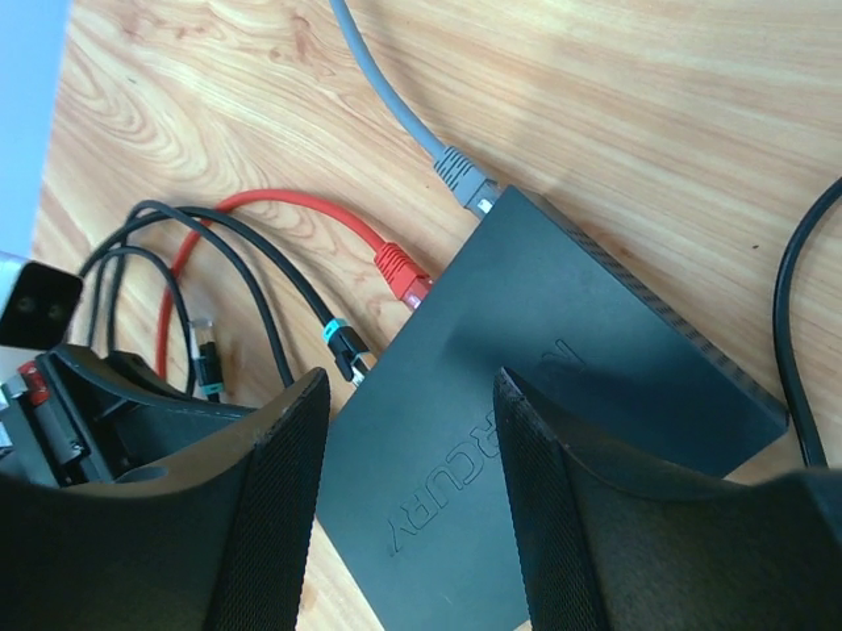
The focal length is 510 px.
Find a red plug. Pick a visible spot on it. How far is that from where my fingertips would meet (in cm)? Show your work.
Where the fingertips would meet: at (411, 382), depth ≈ 14.9 cm
Red plug: at (411, 283), depth ≈ 19.2 cm
Ahead = object depth - fingertip depth = 19.2 - 14.9 = 4.3 cm
Right of the fingertips ≈ 0.0 cm
Down from the fingertips ≈ -3.2 cm
Distance = √(ahead² + right² + down²) = √(4.3² + 0.0² + (-3.2)²) = 5.4 cm
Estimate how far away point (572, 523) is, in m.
0.08
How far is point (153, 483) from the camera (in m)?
0.07
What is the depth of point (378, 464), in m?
0.20
